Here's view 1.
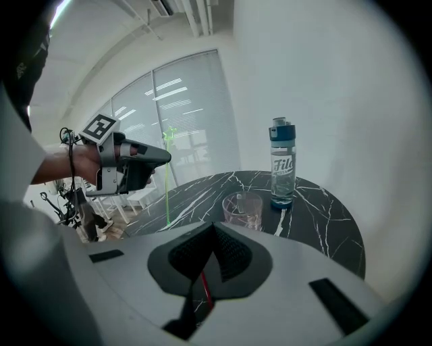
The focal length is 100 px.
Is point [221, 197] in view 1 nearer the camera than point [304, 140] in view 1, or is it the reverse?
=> point [221, 197] in view 1
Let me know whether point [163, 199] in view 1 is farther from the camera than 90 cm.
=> Nope
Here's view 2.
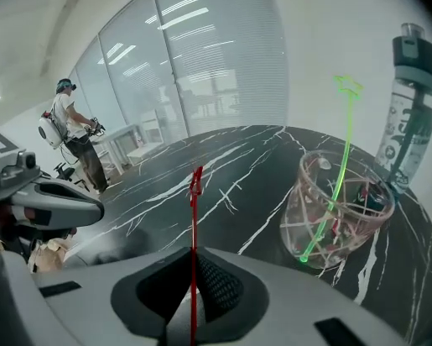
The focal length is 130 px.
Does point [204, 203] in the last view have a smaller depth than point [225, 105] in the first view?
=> Yep
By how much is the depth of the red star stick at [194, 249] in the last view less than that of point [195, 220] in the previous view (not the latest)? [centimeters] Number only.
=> 21.7
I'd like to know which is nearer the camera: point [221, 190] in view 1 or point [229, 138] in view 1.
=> point [221, 190] in view 1
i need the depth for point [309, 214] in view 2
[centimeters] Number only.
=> 8.6
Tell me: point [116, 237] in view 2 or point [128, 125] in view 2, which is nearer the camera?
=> point [116, 237] in view 2
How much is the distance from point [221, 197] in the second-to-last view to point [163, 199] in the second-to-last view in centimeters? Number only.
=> 31.7
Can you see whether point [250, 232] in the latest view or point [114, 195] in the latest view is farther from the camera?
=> point [114, 195] in the latest view
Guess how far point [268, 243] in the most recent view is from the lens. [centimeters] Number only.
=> 13.3
